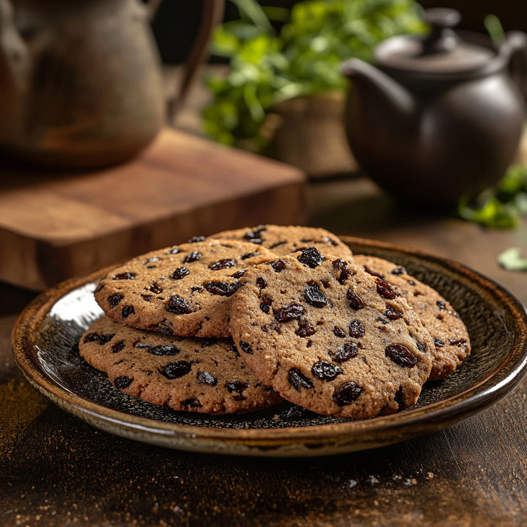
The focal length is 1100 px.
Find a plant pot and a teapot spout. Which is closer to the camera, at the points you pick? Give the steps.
Plant pot: pixel (311, 135), depth ≈ 80.3 cm
Teapot spout: pixel (378, 92), depth ≈ 68.7 cm
Compare the depths: 68.7 < 80.3
Closer to the camera: teapot spout
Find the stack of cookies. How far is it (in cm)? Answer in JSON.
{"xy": [271, 327], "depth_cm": 45.8}
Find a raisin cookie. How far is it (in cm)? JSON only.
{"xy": [181, 372], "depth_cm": 46.5}
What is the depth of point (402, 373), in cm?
45.6
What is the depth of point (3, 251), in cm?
62.4
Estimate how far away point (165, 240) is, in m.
0.651
